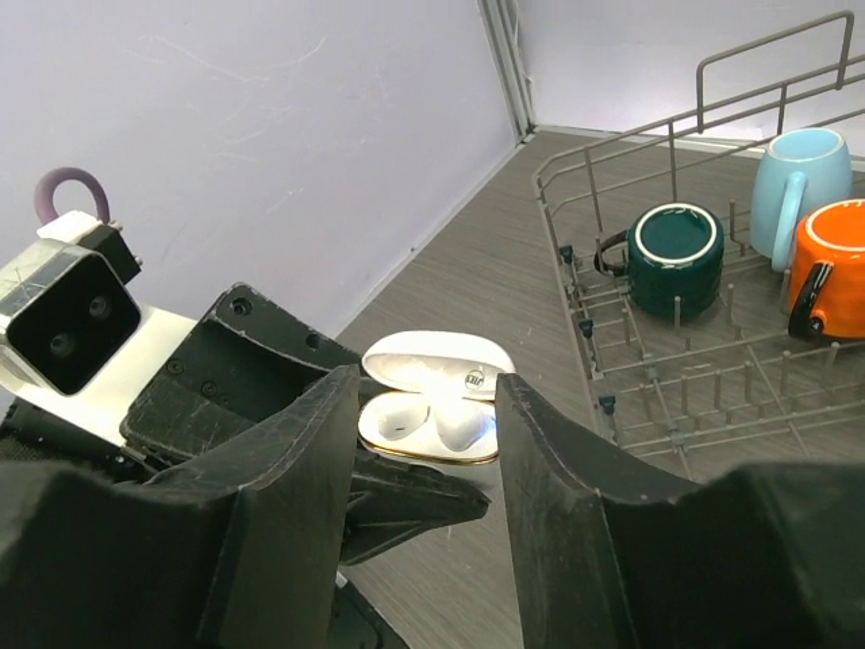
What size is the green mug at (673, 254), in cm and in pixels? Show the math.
True size ≈ 10.8 cm
Endpoints: (633, 299), (711, 213)
Size in pixels = √((711 − 633)² + (299 − 213)²) = 116 px
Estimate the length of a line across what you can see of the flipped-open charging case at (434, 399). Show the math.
True size ≈ 4.1 cm
Endpoints: (429, 463), (441, 331)
Size in pixels = √((441 − 429)² + (463 − 331)²) = 133 px
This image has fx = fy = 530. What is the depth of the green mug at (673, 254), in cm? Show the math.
Depth = focal length × true size ÷ size in pixels = 530 × 10.8 ÷ 116 = 49.3 cm
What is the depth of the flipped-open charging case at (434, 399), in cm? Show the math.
Depth = focal length × true size ÷ size in pixels = 530 × 4.1 ÷ 133 = 16.3 cm
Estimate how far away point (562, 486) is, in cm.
7.3
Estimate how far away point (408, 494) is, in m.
0.169
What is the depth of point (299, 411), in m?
0.108
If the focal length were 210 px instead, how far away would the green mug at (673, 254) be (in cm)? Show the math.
Depth = focal length × true size ÷ size in pixels = 210 × 10.8 ÷ 116 = 19.6 cm
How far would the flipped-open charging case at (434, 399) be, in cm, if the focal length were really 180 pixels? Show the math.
Depth = focal length × true size ÷ size in pixels = 180 × 4.1 ÷ 133 = 5.5 cm
